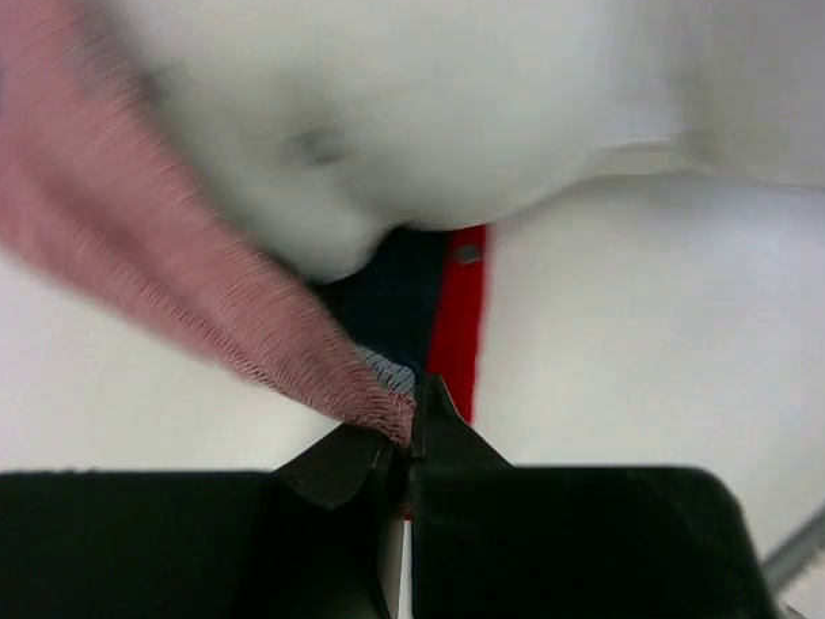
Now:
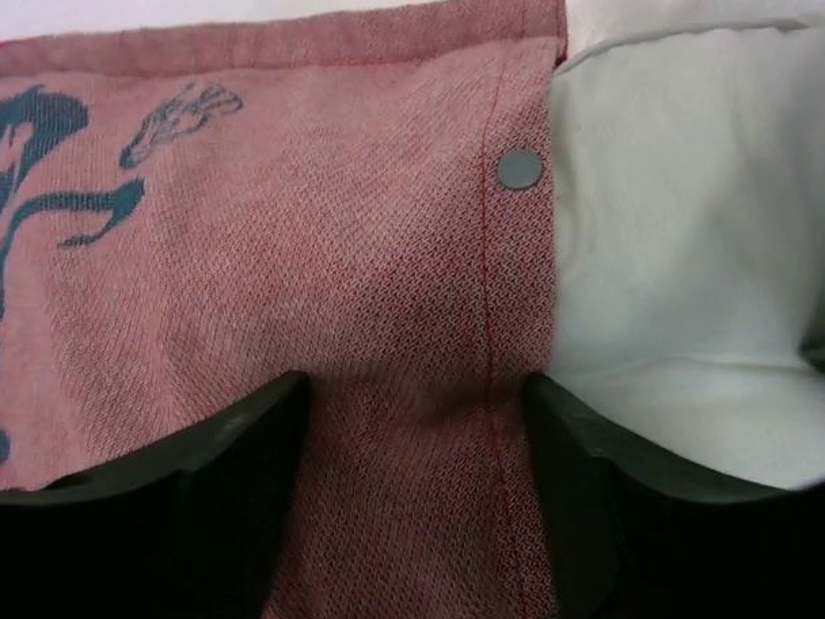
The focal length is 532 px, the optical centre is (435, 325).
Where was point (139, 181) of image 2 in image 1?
out of view
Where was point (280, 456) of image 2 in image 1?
on the gripper
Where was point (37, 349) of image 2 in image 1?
out of view
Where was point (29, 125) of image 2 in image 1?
out of view
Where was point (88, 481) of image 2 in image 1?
on the gripper
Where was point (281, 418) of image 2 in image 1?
on the gripper
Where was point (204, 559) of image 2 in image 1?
on the gripper
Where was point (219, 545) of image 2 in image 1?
on the gripper
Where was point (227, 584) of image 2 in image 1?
on the gripper
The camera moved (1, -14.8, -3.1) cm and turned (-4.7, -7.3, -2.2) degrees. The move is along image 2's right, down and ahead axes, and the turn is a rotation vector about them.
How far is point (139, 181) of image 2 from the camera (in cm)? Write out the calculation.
Same point in image 1: out of view, so can't triangulate
Estimated depth ≈ 17.5 cm
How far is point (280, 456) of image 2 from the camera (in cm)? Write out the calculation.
Same point in image 1: it moves with the camera, so can't triangulate
Estimated depth ≈ 12.5 cm
